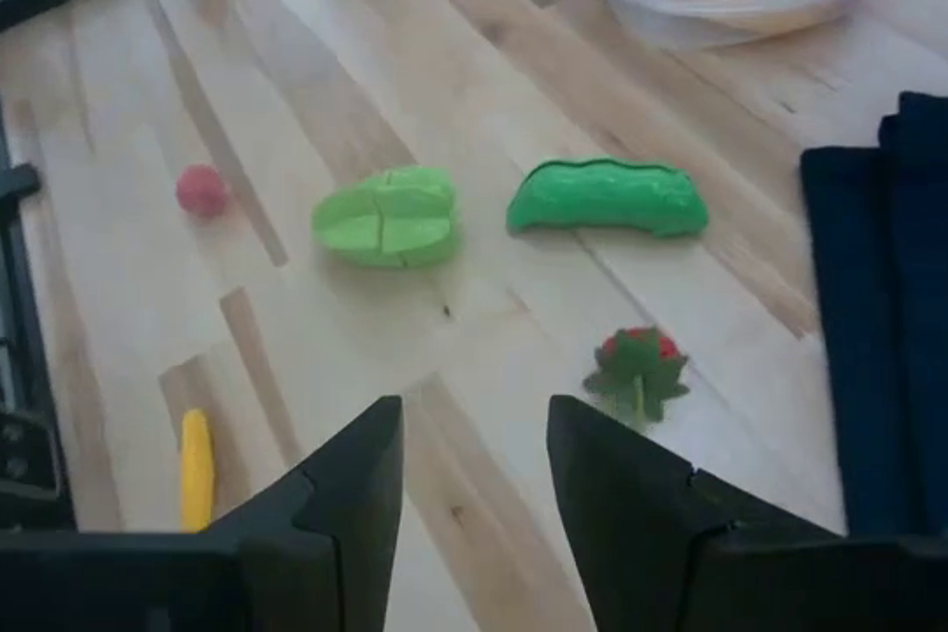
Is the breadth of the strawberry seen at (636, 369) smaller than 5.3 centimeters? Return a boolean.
True
